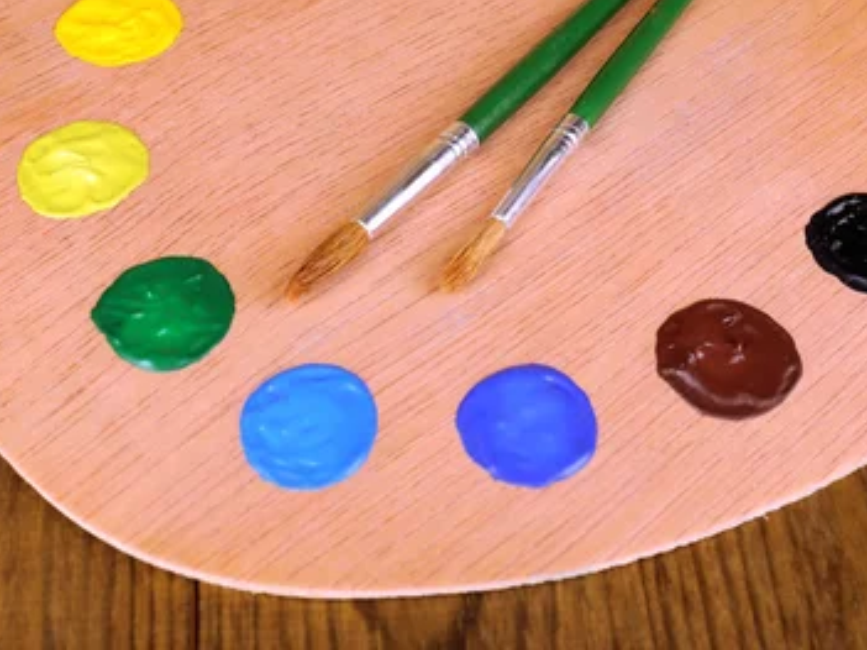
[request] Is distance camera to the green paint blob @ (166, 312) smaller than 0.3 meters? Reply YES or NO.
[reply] NO
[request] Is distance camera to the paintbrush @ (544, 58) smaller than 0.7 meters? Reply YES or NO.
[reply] YES
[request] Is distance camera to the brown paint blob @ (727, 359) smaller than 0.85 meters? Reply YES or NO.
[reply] YES
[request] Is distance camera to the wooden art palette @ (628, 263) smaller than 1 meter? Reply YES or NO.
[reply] YES
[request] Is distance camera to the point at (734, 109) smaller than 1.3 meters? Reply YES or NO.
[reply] YES
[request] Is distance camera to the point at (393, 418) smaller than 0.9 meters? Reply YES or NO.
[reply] YES
